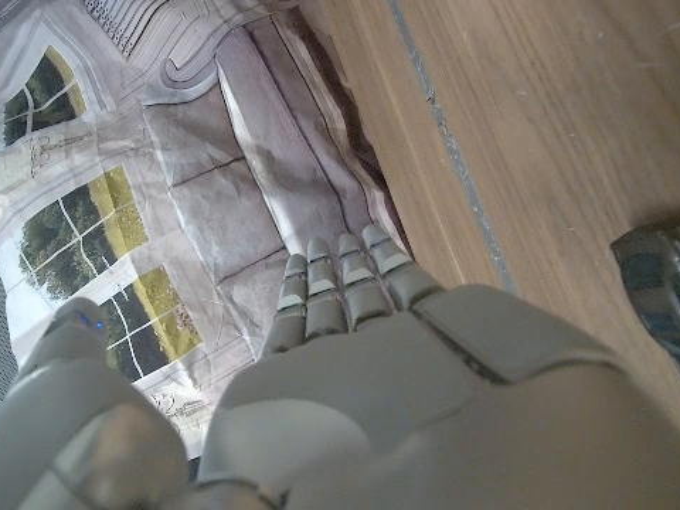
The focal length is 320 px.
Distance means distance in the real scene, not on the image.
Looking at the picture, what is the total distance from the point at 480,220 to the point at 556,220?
0.091 metres

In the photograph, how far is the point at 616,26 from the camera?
152mm

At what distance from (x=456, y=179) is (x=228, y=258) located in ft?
1.280

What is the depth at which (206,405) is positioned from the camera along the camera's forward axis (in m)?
0.547

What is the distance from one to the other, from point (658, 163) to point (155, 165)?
614 mm

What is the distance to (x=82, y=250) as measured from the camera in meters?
0.503

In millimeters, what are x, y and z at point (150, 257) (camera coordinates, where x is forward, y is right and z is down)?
(501, -324, 3)

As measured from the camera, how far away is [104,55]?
60.0cm

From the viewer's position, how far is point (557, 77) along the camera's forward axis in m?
0.186

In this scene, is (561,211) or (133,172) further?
(133,172)

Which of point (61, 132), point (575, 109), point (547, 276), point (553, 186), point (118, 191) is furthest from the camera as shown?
point (61, 132)

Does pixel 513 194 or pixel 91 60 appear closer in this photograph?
pixel 513 194

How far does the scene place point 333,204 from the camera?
0.577 metres

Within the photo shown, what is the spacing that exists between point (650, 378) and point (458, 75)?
21.7cm

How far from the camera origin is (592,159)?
0.184m

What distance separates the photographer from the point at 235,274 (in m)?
0.562

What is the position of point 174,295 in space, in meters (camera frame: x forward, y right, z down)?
(0.512, -0.287, 0.064)

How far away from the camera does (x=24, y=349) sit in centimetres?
54.4

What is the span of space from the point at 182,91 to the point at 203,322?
42.0cm

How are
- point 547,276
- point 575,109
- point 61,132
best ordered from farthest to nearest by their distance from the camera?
1. point 61,132
2. point 547,276
3. point 575,109

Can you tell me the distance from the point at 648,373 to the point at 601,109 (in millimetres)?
131

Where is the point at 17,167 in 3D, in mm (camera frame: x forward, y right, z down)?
(527, -615, -154)

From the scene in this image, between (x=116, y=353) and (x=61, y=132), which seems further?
(x=61, y=132)
